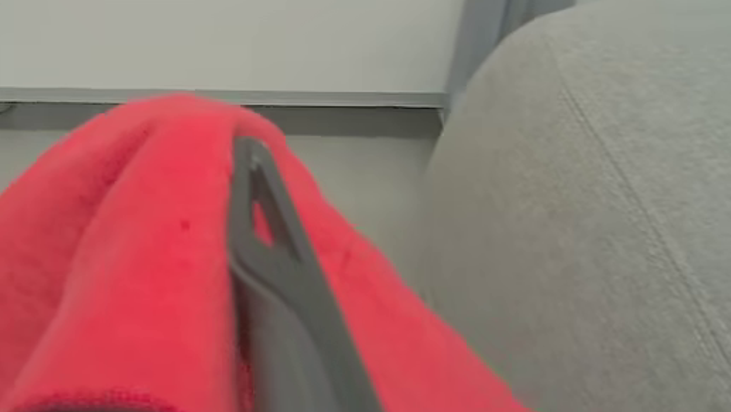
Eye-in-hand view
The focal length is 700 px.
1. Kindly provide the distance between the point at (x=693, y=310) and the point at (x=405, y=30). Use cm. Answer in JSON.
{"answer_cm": 49.7}
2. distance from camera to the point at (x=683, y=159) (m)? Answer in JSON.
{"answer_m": 0.344}
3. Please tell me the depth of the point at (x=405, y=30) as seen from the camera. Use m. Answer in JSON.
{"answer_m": 0.740}
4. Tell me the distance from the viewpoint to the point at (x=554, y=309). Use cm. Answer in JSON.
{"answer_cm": 34.9}
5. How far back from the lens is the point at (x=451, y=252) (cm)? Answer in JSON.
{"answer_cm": 46.6}
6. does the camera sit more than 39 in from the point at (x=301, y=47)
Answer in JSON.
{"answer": false}
